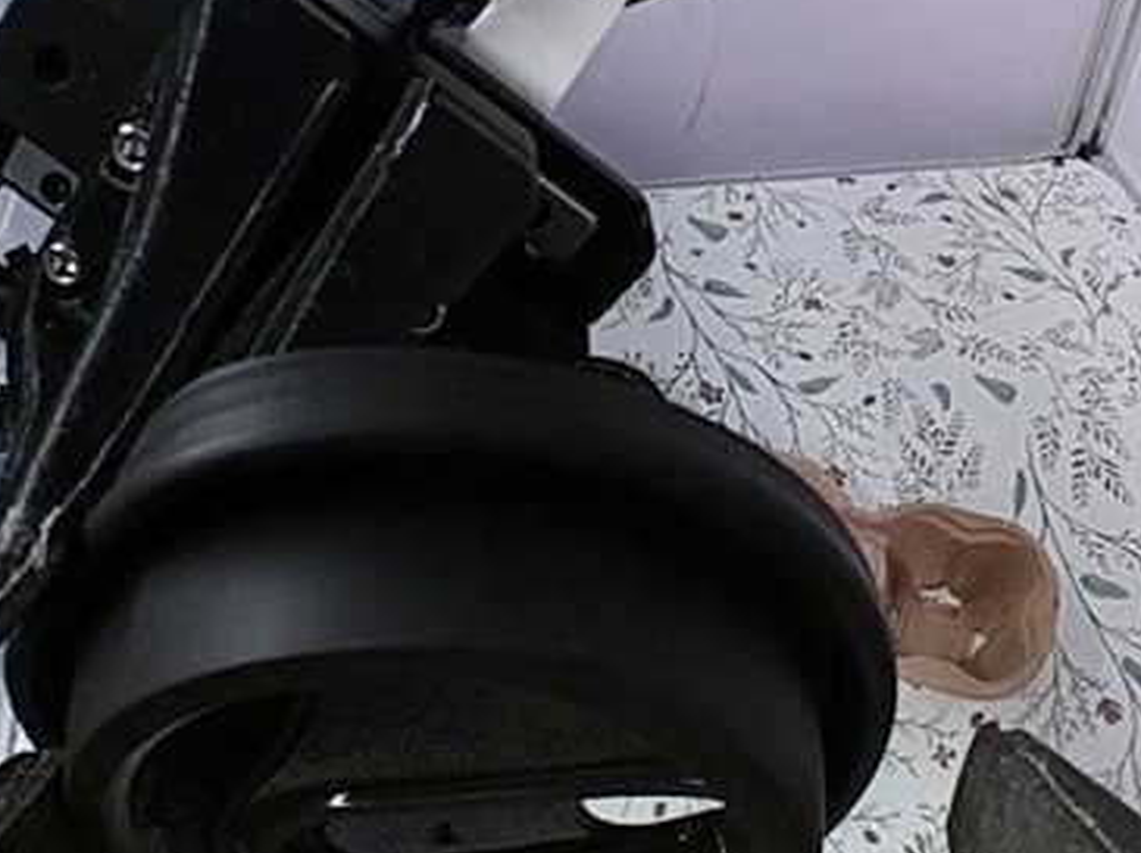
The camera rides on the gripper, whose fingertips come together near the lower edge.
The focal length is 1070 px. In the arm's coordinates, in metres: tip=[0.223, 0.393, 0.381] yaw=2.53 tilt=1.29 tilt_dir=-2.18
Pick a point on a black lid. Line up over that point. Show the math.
Black lid: at (501, 688)
Spot straight below the gripper: (518, 816)
Error right in the picture: about -0.001 m
Error up in the picture: about -0.002 m
Picture right, in the arm's axes = (cos(yaw), sin(yaw)) = (cos(2.53), sin(2.53)) = (-0.819, 0.574)
Picture up, in the arm's axes = (-sin(yaw), cos(yaw)) = (-0.574, -0.819)
Move = error right * picture right + error up * picture up = -0.001 * (-0.819, 0.574) + (-0.002) * (-0.574, -0.819) = (0.002, 0.001) m
Target = tip + move = (0.223, 0.393) + (0.002, 0.001) = (0.225, 0.394) m
Distance to move = sqrt(0.002^2 + 0.001^2) = 0.002 m
Lined up to begin with (within 0.02 m)? 0.002 < 0.02, so yes
